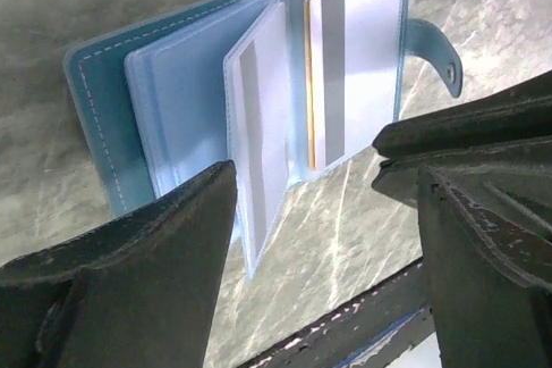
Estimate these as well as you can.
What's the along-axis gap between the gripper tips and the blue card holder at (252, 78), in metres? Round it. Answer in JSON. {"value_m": 0.03}
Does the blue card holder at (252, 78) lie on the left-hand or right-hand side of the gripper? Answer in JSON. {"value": "left"}
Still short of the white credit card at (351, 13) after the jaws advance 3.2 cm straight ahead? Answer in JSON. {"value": true}
